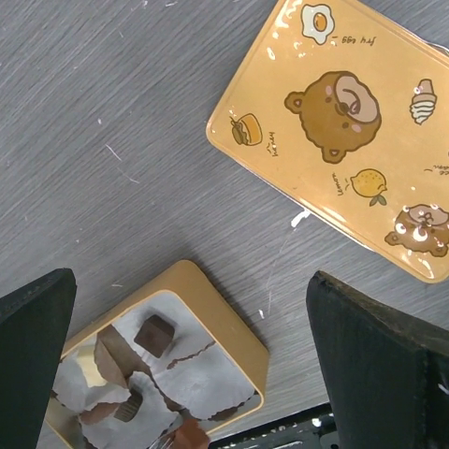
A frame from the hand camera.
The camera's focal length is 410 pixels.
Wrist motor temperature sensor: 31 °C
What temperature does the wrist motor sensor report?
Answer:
31 °C.
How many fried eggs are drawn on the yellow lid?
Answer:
One fried egg.
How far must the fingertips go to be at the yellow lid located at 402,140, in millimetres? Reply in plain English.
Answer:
The fingertips are 177 millimeters from the yellow lid located at 402,140.
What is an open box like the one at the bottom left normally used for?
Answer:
It is normally used for storing or carrying small items.
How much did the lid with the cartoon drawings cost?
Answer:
I can't tell its price from the photo.
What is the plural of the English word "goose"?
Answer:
The plural is "geese".
